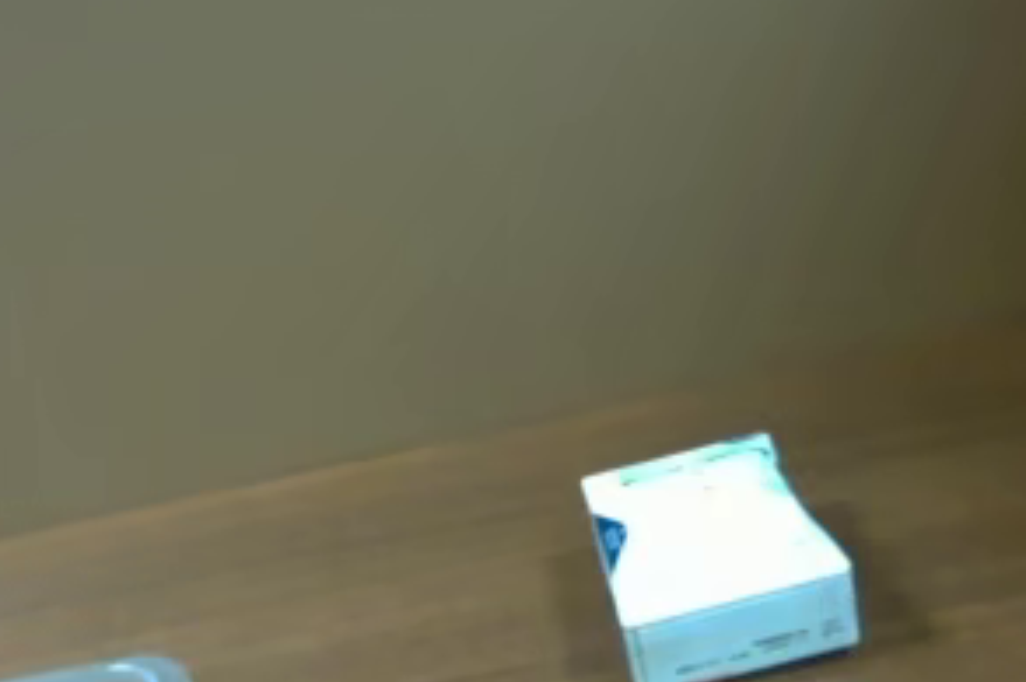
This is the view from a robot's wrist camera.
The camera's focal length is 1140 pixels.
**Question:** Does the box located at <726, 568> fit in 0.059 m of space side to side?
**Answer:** no

